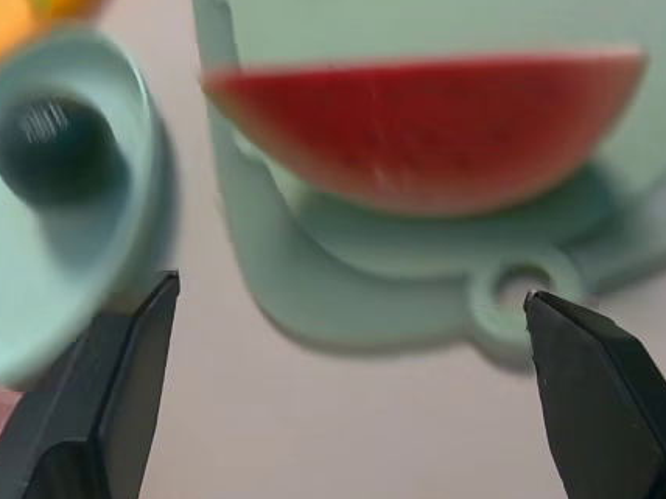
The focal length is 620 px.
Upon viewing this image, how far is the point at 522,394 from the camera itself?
199 millimetres

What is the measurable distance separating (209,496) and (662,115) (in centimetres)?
21.7

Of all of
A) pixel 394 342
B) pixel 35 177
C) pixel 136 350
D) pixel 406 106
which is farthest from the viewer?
pixel 35 177

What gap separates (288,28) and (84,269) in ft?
0.53

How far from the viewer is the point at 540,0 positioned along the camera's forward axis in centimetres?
24.0

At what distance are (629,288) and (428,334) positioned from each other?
0.07 m

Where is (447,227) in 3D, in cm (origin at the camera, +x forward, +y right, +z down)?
(23.0, 4.2, -0.8)

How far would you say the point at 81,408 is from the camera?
80mm

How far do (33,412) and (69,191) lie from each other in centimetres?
23.2

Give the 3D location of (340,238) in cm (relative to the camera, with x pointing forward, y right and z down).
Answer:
(25.1, 0.3, -0.4)

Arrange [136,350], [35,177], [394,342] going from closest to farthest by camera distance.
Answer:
[136,350] → [394,342] → [35,177]

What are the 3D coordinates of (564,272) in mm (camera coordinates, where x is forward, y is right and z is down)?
(203, 74, 8)

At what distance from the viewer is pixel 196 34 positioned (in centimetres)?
33.4

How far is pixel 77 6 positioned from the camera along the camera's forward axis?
1.271 feet

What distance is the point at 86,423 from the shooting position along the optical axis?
0.08m

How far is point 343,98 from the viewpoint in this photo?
176 millimetres

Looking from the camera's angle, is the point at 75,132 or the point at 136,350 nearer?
the point at 136,350

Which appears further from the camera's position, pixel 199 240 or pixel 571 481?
pixel 199 240

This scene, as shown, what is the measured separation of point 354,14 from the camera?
0.931ft

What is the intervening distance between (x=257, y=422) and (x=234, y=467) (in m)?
0.02

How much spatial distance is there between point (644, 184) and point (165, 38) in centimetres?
26.1

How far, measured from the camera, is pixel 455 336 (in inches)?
8.52
